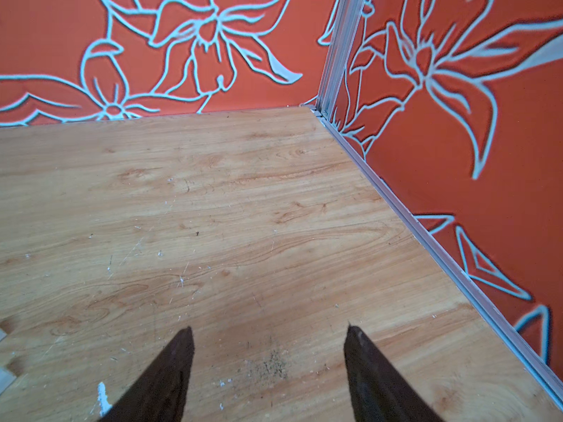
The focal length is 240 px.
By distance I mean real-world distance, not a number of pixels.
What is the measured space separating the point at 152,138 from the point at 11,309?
0.921 feet

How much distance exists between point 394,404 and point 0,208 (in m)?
0.43

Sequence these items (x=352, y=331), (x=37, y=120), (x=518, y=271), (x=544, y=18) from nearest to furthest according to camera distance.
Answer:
(x=352, y=331) < (x=544, y=18) < (x=518, y=271) < (x=37, y=120)

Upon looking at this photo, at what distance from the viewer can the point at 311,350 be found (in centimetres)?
23.0

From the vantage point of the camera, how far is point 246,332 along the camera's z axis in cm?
23.1

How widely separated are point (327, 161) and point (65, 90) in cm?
47.4

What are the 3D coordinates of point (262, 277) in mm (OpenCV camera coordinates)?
(-22, 70, 269)

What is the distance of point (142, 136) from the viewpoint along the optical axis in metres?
0.40

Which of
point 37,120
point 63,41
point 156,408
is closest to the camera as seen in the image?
point 156,408

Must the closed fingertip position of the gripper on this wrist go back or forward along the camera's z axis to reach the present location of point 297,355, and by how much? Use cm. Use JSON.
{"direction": "forward", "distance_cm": 13.0}

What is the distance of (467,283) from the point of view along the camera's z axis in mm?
365

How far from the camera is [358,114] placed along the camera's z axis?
51.7cm

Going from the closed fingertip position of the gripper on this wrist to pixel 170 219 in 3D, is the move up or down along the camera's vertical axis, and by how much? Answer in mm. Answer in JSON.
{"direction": "up", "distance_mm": 38}

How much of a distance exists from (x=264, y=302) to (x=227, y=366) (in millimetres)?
63

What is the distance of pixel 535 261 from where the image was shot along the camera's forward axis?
0.30m

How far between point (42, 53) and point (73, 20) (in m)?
0.07

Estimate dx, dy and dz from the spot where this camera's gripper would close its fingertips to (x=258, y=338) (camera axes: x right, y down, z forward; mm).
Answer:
(-17, 67, 133)

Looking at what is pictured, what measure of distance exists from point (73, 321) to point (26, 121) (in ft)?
1.32

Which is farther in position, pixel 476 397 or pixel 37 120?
pixel 37 120

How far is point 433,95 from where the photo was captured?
1.197 feet

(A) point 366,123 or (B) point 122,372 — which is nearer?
(B) point 122,372

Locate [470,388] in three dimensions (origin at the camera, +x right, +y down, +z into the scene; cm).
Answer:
(17.4, 15.3, 23.2)

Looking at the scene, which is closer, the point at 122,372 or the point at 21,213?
the point at 122,372

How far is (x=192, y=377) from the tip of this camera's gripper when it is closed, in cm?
15.4

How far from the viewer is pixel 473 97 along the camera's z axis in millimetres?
319

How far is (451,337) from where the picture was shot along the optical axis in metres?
0.26

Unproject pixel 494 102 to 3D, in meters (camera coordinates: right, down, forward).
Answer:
(0.261, -0.125, 0.300)
